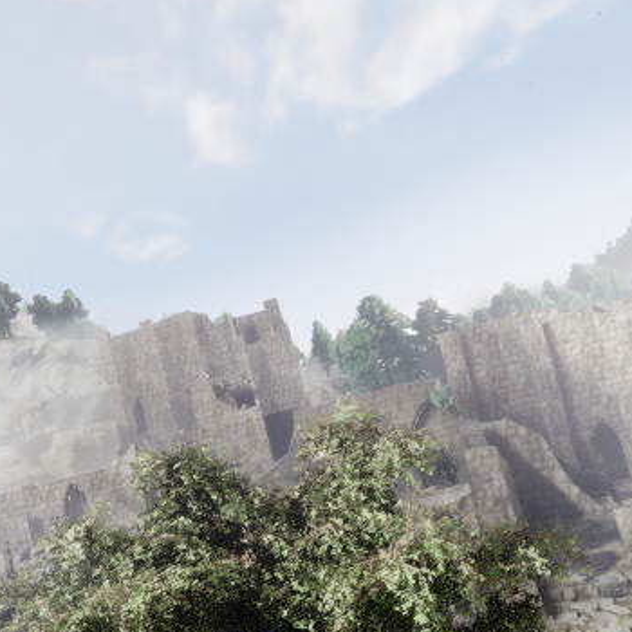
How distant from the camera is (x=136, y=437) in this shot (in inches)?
2243

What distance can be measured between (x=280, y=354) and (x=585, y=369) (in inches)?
1234

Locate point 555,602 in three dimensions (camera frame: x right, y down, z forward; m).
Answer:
(8.09, 10.00, 20.10)

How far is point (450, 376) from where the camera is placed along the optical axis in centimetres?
4086

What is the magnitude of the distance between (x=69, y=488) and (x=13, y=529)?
4.97 m

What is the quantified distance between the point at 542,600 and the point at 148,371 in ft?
160

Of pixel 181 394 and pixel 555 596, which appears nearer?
pixel 555 596

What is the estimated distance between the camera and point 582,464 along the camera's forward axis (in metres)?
38.7

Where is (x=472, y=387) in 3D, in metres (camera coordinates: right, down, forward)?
(10.19, 5.17, 40.48)

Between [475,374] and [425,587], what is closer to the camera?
[425,587]

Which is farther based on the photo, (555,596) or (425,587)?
(555,596)

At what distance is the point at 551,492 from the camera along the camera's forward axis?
29.7 metres

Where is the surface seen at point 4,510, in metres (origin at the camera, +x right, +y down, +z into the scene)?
(-22.89, 14.29, 38.22)

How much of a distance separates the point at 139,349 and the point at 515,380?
3860cm

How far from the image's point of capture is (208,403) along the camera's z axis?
51.4 meters

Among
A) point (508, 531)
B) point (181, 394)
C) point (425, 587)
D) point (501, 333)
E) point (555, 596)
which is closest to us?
point (425, 587)

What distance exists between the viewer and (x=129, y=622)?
6083mm

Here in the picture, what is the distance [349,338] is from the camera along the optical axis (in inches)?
3150

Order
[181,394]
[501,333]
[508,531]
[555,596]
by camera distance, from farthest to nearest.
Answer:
1. [181,394]
2. [501,333]
3. [555,596]
4. [508,531]

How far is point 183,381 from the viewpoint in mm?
60950

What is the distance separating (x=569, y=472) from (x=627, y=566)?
14.4 meters

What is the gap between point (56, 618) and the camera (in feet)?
21.4

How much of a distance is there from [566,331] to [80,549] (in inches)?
1477
